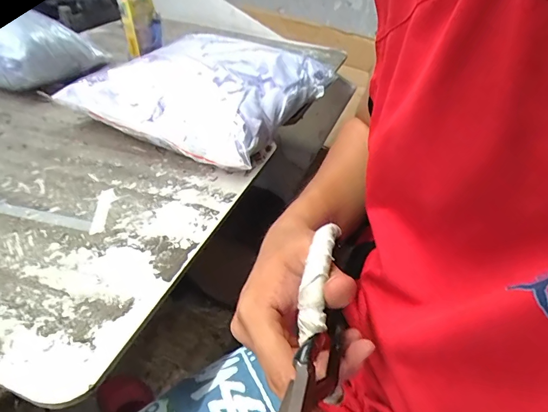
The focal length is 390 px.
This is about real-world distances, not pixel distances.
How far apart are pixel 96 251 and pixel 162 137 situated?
6.30 inches

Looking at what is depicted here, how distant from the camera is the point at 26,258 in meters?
0.355

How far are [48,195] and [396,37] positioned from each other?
37.7 centimetres

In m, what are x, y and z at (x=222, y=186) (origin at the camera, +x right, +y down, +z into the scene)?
(-0.060, -0.023, 0.461)

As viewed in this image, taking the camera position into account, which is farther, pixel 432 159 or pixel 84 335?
pixel 84 335

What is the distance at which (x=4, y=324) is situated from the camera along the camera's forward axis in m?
0.302

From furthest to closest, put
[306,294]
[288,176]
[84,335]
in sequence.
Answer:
[288,176] > [84,335] > [306,294]

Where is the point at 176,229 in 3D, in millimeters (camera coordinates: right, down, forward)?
(-98, 23, 396)

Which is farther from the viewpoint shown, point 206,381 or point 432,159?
point 206,381

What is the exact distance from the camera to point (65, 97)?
514 mm

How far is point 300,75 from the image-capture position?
0.622 metres

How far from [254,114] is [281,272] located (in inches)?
11.57

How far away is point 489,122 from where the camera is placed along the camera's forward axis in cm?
21.6

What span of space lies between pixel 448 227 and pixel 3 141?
0.528 metres

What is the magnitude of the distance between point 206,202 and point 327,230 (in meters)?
0.224

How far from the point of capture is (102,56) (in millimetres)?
714

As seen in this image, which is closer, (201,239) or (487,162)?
(487,162)

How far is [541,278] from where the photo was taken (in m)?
0.202

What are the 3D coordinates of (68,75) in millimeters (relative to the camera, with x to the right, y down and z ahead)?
(-364, -231, 693)

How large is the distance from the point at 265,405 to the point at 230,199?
0.216 meters

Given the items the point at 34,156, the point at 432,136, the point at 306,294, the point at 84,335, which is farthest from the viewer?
the point at 34,156

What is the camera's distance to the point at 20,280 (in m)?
0.336

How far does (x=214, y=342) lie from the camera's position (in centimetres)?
117.2
